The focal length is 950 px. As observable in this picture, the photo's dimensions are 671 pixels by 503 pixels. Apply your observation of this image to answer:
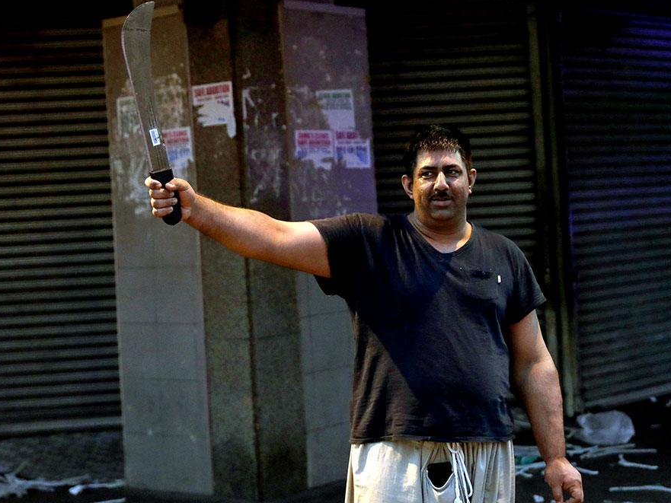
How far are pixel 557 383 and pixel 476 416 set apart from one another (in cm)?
48

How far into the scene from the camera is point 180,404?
6194mm

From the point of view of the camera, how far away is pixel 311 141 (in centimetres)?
612

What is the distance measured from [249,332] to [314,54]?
183 centimetres

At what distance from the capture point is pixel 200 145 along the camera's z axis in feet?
19.7

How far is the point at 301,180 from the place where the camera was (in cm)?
607

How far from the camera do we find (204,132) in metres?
5.98

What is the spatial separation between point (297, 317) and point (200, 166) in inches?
44.7

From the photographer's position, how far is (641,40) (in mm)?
8467

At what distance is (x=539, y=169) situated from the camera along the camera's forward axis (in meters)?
7.67

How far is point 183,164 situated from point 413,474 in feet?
11.4

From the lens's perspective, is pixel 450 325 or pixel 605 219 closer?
pixel 450 325

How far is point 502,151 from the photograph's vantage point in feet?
25.0

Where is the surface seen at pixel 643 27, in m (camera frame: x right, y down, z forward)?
(2.74, -2.00, 8.47)

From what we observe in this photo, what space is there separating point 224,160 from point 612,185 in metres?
3.85

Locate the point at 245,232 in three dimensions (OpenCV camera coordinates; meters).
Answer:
(-0.29, -0.06, 3.04)

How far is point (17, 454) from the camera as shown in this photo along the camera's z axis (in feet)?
23.7

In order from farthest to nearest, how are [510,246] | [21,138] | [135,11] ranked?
[21,138] → [510,246] → [135,11]

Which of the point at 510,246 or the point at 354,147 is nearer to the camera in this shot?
the point at 510,246

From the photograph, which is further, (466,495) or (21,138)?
(21,138)

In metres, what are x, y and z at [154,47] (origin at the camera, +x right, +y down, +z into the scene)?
(-1.17, -1.32, 6.20)

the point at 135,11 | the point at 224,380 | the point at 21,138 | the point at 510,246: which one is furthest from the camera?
the point at 21,138

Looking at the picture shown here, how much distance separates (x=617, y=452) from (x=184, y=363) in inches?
123
